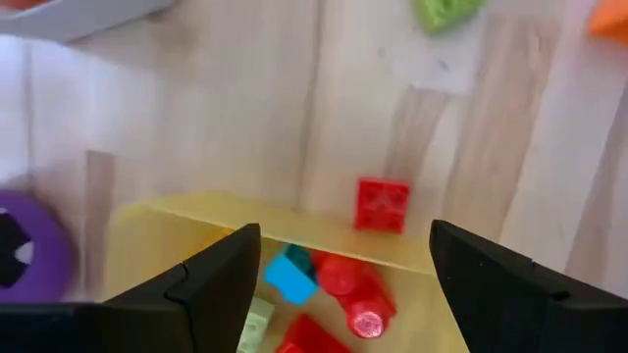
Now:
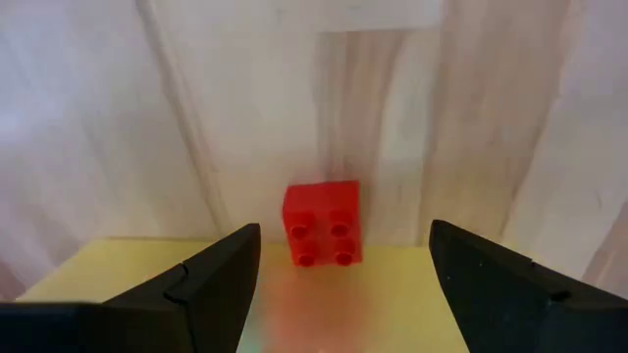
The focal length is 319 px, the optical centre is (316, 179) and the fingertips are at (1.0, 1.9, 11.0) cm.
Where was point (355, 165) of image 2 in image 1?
[406, 169]
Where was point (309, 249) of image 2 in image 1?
[370, 212]
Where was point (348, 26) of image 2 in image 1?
[422, 83]
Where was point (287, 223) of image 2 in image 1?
[357, 195]
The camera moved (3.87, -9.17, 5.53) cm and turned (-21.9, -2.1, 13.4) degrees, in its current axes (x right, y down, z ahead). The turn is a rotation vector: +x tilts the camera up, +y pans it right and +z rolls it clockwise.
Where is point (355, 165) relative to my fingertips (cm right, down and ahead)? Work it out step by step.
Match in image 1: (406, 169)
Lens distortion: small
Without the rotation = (406, 169) rotated by (21.9, 2.1, -13.4) degrees = (408, 13)
Parallax in y = 13 - 165 = -152 px
Pixels from centre = 13 - 179 = -166 px
Depth = (focal length × move down - pixels from centre × move ahead) / parallax = (319 × (-9.17) - (-166) × 5.53) / (-152) = (-2925.23 - (-917.98)) / (-152) = -2007.25 / (-152) = 13.2 cm
Right of the camera = (x - centre x) × depth / focal length = (355 - 316) × 13.2 / 319 = 1.6 cm
Down from the camera = (y - centre y) × depth / focal length = (165 - 179) × 13.2 / 319 = -0.6 cm
From the fingertips = (right, down, depth) - fingertips = (1.6, -0.6, 13.2) - (1.0, 1.9, 11.0) = (0.6, -2.5, 2.2) cm
Between the fingers? no
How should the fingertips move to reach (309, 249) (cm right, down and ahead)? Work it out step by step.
Match in image 1: (370, 212)
Lens distortion: small
Without the rotation = (370, 212) rotated by (21.9, 2.1, -13.4) degrees = (376, 73)
Parallax in y = 73 - 249 = -176 px
Pixels from centre = 73 - 179 = -106 px
Depth = (focal length × move down - pixels from centre × move ahead) / parallax = (319 × (-9.17) - (-106) × 5.53) / (-176) = (-2925.23 - (-586.18)) / (-176) = -2339.05 / (-176) = 13.3 cm
Right of the camera = (x - centre x) × depth / focal length = (309 - 316) × 13.3 / 319 = -0.3 cm
Down from the camera = (y - centre y) × depth / focal length = (249 - 179) × 13.3 / 319 = 2.9 cm
From the fingertips = (right, down, depth) - fingertips = (-0.3, 2.9, 13.3) - (1.0, 1.9, 11.0) = (-1.3, 1.0, 2.3) cm
Between the fingers? no
